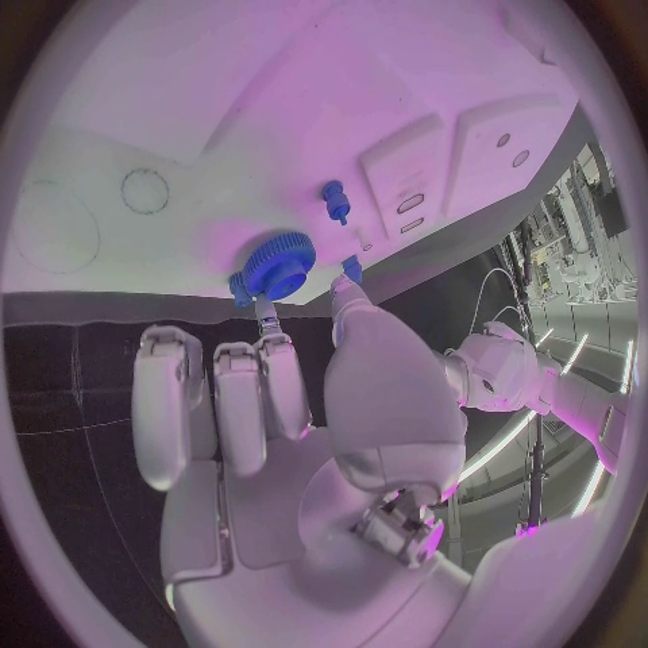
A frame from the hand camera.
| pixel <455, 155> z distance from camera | 0.082 m |
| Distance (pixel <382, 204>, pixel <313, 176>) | 0.057 m |
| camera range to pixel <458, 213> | 0.162 m |
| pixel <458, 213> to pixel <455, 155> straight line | 0.108 m |
